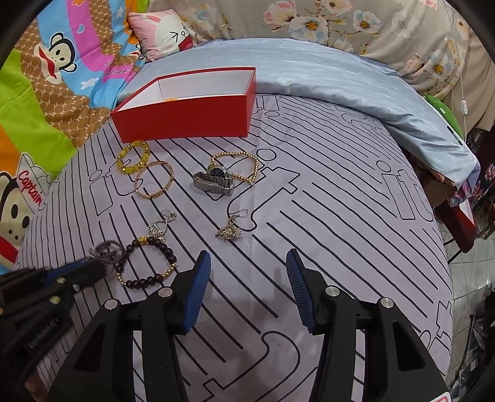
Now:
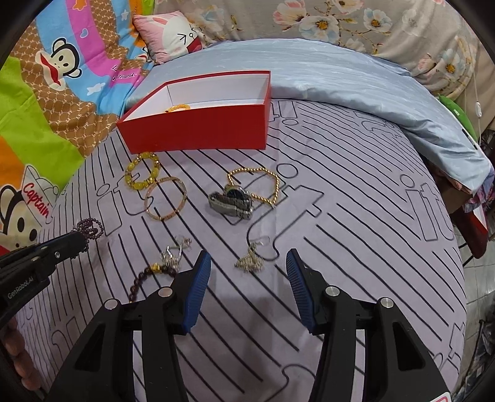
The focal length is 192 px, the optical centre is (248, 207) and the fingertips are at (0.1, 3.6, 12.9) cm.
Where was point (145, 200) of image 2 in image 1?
[135, 182]
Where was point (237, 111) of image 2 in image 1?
[221, 102]
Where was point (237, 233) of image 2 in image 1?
[218, 208]
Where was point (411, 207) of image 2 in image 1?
[387, 189]
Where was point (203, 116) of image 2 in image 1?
[191, 107]
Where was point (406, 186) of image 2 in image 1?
[382, 170]
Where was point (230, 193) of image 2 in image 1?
[212, 172]
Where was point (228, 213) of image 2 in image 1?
[211, 190]
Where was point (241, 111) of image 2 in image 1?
[225, 102]
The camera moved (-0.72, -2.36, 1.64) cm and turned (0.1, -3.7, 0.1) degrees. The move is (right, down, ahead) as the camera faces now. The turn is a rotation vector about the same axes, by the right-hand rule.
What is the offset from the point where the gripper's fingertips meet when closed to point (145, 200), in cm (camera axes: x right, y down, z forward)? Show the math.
Match in image 1: (135, 182)
Lens distortion: too large to triangulate
Depth ≈ 20.9 cm
Right of the camera ≈ -12.5 cm
Down from the camera ≈ -0.9 cm
From the fingertips = (right, down, depth) − fingertips = (-12.5, -0.9, 20.9) − (0.1, 3.6, 12.9) = (-12.6, -4.5, 8.0) cm
Between the fingers? no
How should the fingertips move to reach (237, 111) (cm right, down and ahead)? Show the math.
Match in image 1: (221, 102)
Lens distortion: too large to triangulate
Depth ≈ 20.2 cm
Right of the camera ≈ -1.3 cm
Down from the camera ≈ -11.2 cm
From the fingertips = (right, down, depth) − fingertips = (-1.3, -11.2, 20.2) − (0.1, 3.6, 12.9) = (-1.4, -14.8, 7.3) cm
Between the fingers? no
